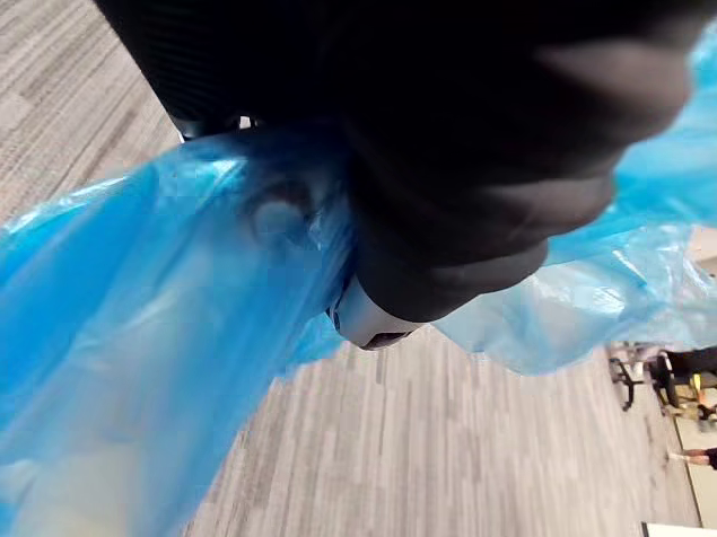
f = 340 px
What is the depth value of the spot at 36,455? 8.4 centimeters
depth from camera for the spot at 32,301 8.1 centimeters
The spot at 497,244 is how far from the camera? 6.6 centimeters
What's the distance to the spot at 138,358 from the camera position? 8.4 centimeters
Tell me if the spot at 35,297 is beyond 4 centimeters from the camera. (Y/N) Y
How far does the camera sit from the spot at 267,252? 8.7 centimeters
Give me the depth of the spot at 79,334. 8.3 centimeters
how far is it the spot at 35,297 to the spot at 497,244 10.4 centimeters
